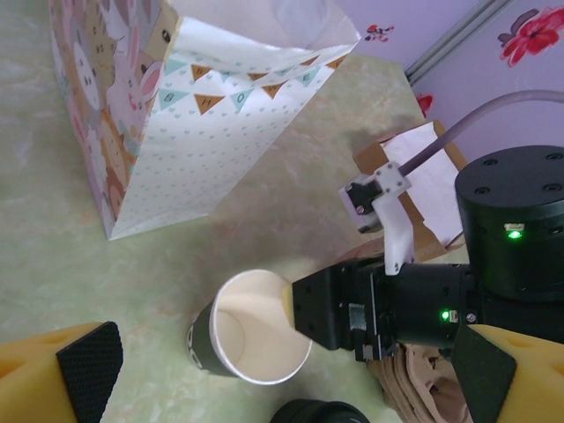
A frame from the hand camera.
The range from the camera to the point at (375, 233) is 53.3 cm.
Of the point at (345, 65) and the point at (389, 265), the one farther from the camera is the point at (345, 65).
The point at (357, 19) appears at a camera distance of 63.7 cm.
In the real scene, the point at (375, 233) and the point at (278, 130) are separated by 32.0 cm, point to point.
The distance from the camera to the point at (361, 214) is 25.0 cm.
